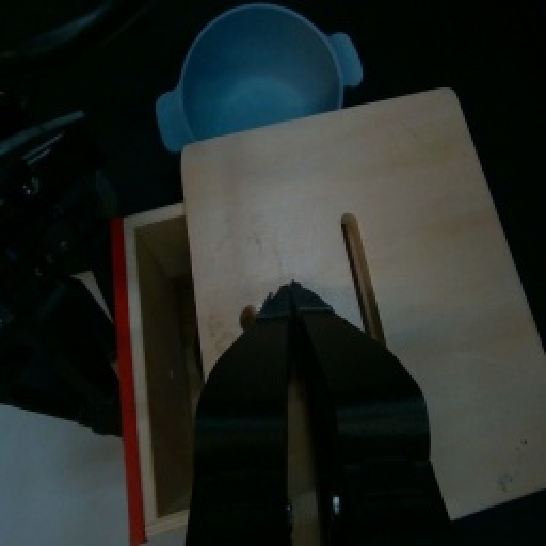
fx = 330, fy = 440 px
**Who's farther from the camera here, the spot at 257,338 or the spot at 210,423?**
The spot at 257,338

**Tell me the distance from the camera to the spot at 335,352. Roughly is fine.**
4 inches

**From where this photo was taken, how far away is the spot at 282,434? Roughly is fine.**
3 inches

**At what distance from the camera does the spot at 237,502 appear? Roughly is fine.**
3 inches

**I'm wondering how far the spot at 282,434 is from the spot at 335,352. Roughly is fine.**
1 inch

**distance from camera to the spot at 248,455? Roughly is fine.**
3 inches

